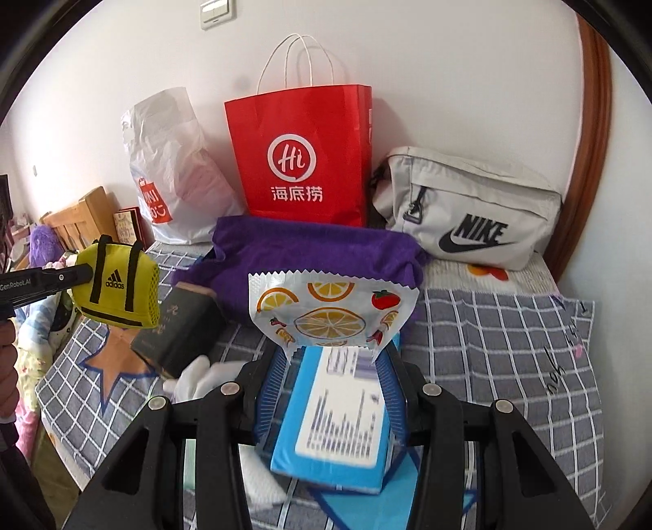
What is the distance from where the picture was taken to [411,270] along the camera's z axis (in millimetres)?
341

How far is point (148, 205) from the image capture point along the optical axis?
15.68 inches

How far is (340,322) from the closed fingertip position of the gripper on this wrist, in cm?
4.1

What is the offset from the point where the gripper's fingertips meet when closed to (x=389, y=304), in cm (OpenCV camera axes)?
(1.9, -2.7, -4.2)

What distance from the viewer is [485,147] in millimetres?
380

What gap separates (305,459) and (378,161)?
483mm

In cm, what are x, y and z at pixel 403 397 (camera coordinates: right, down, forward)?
(2.4, 4.0, 7.5)

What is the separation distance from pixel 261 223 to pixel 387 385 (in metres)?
0.42

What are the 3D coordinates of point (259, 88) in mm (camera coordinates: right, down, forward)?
(-146, -385, 388)

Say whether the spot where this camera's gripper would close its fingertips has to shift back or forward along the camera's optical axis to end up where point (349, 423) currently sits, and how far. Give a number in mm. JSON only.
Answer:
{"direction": "forward", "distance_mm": 48}

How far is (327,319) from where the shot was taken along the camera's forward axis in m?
0.09

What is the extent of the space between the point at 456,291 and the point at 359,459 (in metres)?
0.28

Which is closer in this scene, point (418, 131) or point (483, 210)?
point (483, 210)

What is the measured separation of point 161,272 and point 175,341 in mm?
259

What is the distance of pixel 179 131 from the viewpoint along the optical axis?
0.31 metres

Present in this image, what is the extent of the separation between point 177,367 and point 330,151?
36.2cm

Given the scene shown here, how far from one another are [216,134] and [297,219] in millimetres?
299

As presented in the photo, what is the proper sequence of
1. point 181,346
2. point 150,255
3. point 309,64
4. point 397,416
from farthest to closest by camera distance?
point 150,255
point 309,64
point 181,346
point 397,416

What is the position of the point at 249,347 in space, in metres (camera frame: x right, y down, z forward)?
(-0.104, 0.089, 0.297)

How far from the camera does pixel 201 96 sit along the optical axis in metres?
0.40

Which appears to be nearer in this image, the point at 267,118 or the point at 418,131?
the point at 267,118

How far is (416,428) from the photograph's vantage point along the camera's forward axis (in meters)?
0.06

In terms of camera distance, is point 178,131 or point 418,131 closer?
point 178,131

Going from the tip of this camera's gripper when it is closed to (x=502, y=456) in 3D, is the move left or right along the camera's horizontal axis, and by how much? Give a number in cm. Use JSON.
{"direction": "right", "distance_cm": 4.5}

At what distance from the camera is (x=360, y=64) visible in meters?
0.33

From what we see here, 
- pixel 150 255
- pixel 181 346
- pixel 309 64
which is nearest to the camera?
pixel 181 346

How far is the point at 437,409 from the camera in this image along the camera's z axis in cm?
6.6
